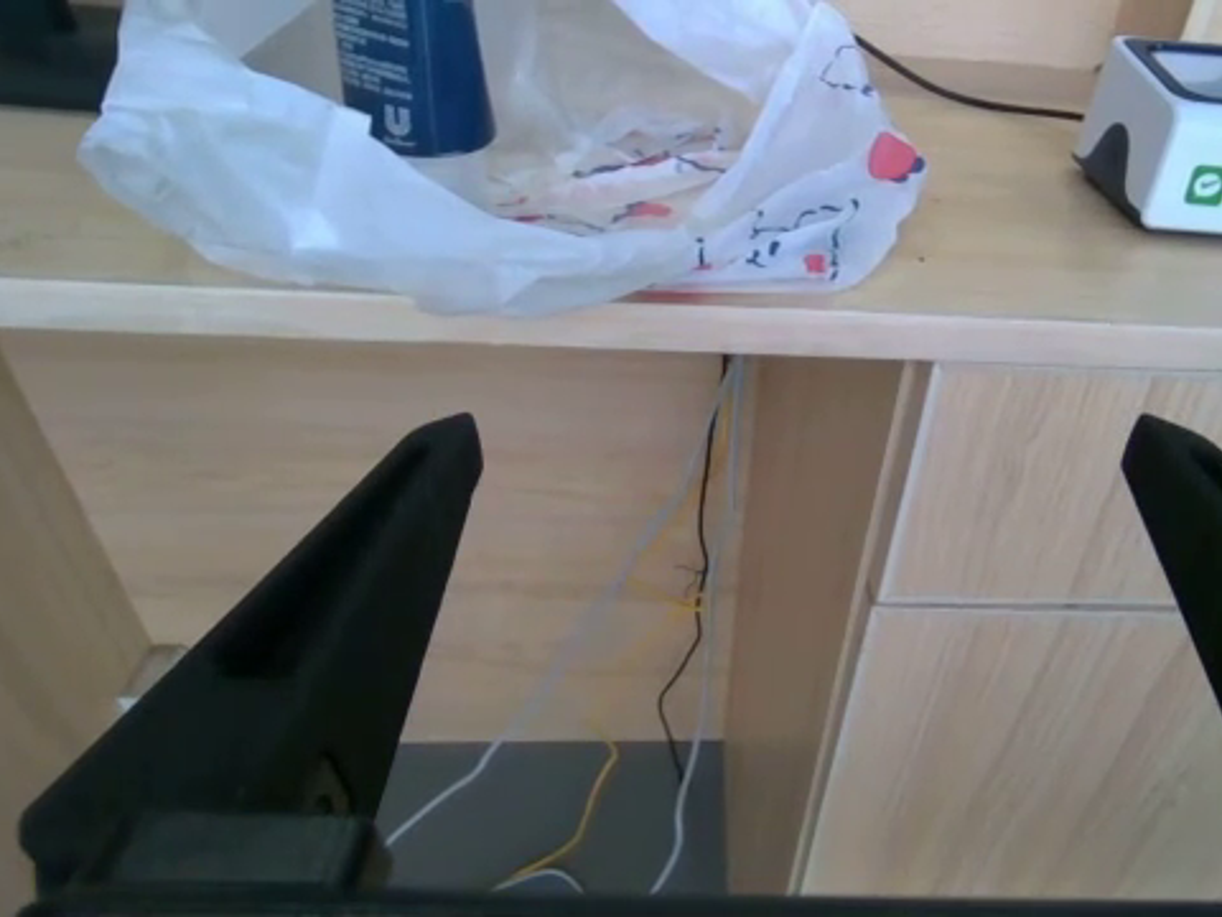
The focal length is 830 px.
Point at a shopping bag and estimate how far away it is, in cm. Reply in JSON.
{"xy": [571, 177], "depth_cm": 38.9}
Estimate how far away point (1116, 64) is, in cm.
42.6
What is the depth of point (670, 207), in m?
0.37
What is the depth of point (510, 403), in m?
0.86
